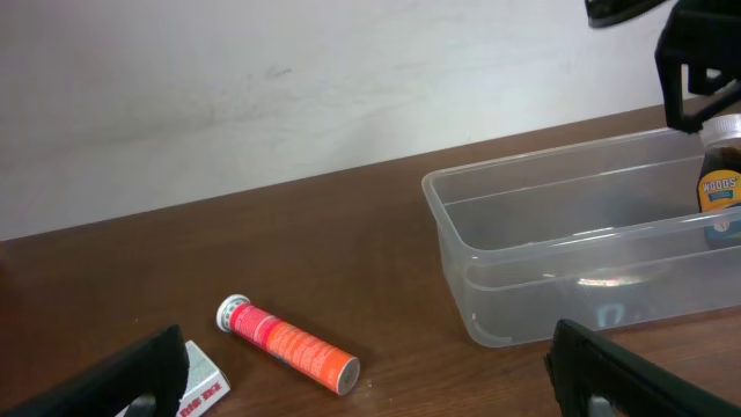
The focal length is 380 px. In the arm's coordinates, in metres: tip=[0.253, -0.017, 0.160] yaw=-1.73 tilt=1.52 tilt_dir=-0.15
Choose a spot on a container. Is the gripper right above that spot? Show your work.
Container: pixel (572, 224)
Spot straight below the gripper: below the picture
Gap right in the picture ≈ 0.181 m
Gap up in the picture ≈ 0.254 m
Picture right, in the arm's axes = (cos(yaw), sin(yaw)) = (cos(-1.73), sin(-1.73)) = (-0.159, -0.987)
Picture up, in the arm's axes = (-sin(yaw), cos(yaw)) = (0.987, -0.159)
Move = gap right * picture right + gap up * picture up = 0.181 * (-0.159, -0.987) + 0.254 * (0.987, -0.159) = (0.222, -0.219) m
New position = tip + move = (0.253, -0.017) + (0.222, -0.219) = (0.475, -0.236) m
Distance to move = sqrt(0.222^2 + (-0.219)^2) = 0.312 m
Lined up (within 0.02 m)? 0.312 >= 0.02, so no
